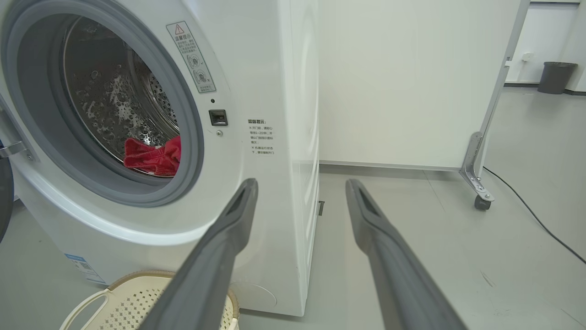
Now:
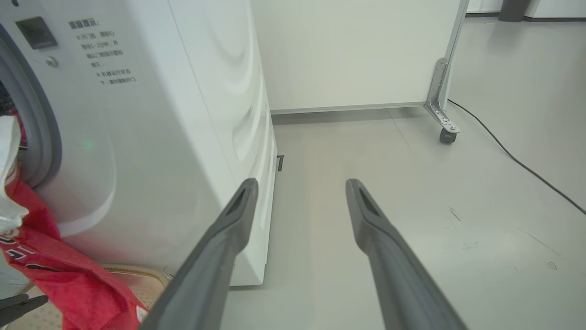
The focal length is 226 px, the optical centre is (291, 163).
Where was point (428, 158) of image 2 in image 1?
[462, 222]
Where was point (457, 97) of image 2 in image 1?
[493, 166]
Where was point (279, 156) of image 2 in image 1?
[320, 202]
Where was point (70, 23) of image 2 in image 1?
[249, 120]
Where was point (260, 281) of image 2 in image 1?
[302, 313]
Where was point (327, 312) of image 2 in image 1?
out of view
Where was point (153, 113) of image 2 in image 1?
[275, 172]
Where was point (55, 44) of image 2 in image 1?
[226, 124]
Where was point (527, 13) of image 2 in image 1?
[568, 86]
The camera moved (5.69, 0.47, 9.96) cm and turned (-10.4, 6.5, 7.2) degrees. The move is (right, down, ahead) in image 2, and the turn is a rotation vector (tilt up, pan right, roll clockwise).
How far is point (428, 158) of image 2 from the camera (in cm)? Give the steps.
Match in image 1: (462, 222)
Lens distortion: small
Corrected for the turn = (462, 222) rotated by (10.4, -6.5, -7.2) degrees = (425, 159)
Parallax in x = 425 − 428 = -3 px, too small to triangulate
Depth by eye ≈ 67.2 cm
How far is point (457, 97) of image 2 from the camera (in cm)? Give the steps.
Match in image 1: (493, 166)
Lens distortion: too large to triangulate
Depth by eye ≈ 93.9 cm
